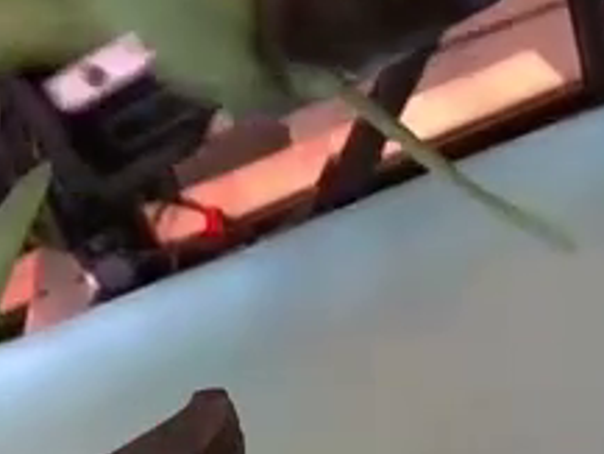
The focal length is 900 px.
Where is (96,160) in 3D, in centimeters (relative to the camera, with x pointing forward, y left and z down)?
(26.7, 5.8, -1.9)

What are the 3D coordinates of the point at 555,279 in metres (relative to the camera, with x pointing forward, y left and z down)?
(0.517, -0.149, 0.031)

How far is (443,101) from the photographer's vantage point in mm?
738

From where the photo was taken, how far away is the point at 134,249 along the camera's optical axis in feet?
2.07

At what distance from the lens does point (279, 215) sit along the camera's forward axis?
65.3 cm

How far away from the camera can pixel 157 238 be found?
2.106 ft

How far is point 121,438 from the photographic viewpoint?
1.791 ft

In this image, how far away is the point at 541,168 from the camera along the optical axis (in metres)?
0.59

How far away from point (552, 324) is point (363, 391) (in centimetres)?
11.2

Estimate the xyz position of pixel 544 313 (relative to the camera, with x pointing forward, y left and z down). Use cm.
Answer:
(50.0, -13.8, 4.9)

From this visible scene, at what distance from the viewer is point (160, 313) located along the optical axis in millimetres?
610

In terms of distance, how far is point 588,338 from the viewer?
0.47m

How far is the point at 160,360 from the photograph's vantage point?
1.927 ft

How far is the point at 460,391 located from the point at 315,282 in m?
0.15
